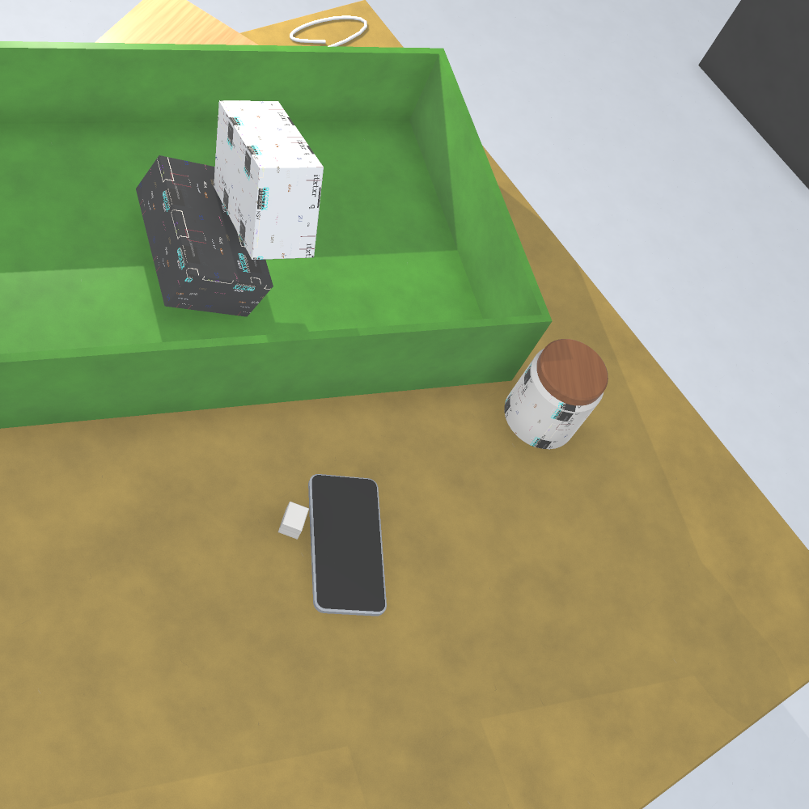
The real-world distance between the phone at (346, 545) and the box at (197, 242) is approximately 0.35 m.
Measured point to point, the jar at (556, 394) and the block at (293, 520) are 0.31 m apart.
The camera sees the box at (197, 242) at a depth of 1.44 m.
